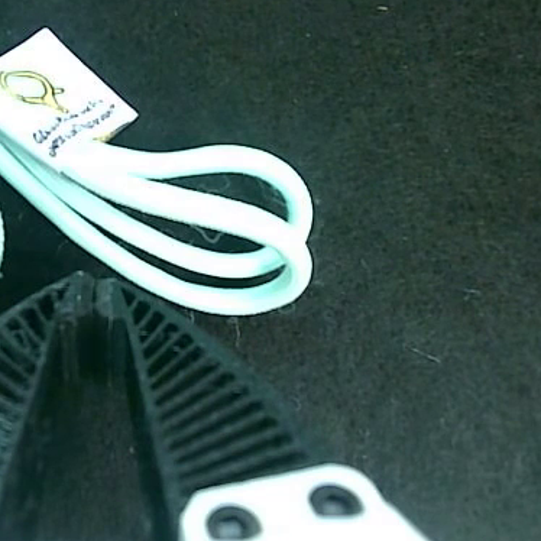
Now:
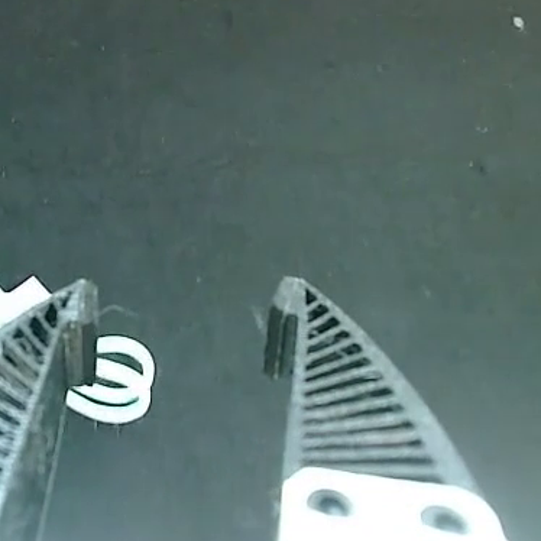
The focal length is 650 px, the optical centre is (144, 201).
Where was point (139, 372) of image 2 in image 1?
[282, 217]
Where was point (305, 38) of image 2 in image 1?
out of view
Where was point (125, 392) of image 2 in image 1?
[254, 253]
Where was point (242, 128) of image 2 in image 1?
out of view
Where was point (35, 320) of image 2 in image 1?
on the gripper
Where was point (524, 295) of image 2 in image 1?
out of view
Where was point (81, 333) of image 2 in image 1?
on the gripper
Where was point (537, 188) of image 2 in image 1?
out of view
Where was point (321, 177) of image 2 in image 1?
out of view
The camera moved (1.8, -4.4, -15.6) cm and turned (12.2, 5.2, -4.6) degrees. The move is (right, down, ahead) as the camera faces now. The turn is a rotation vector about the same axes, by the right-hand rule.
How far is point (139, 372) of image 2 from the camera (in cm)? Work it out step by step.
In image 1: (282, 217)
Lens distortion: small
Without the rotation = (282, 217) rotated by (-12.2, -5.2, 4.6) degrees = (217, 366)
Shift in x = 217 - 139 = 78 px
Pixels from centre = 217 - 144 = 73 px
Depth = (focal length * move right - pixels from centre * move ahead) / shift = (650 * 1.8 - 73 * (-15.6)) / 78 = (1170 - (-1138.8)) / 78 = 2308.8 / 78 = 29.6 cm
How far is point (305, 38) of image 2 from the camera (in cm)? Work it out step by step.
In image 1: out of view, so can't triangulate
Depth ~ 37.4 cm
